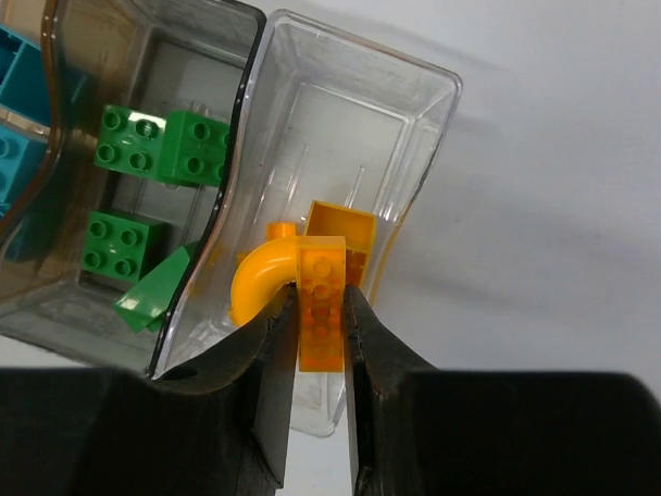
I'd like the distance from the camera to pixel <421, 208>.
0.236 meters.
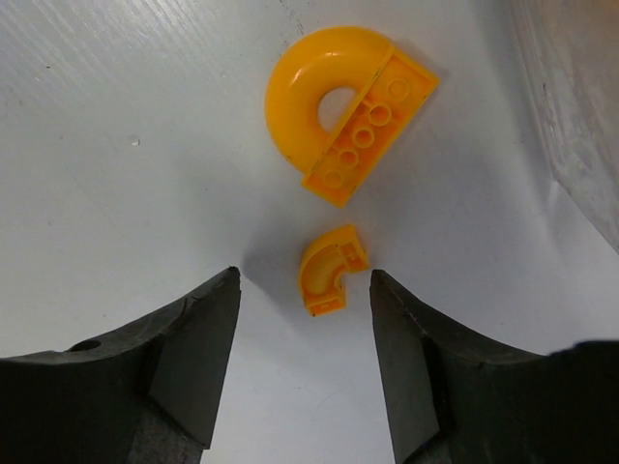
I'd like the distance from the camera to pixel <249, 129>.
0.121 meters.
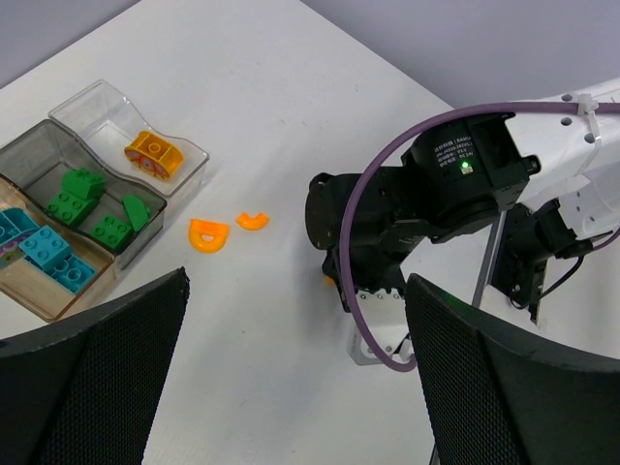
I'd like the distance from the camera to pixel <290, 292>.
0.491 meters.
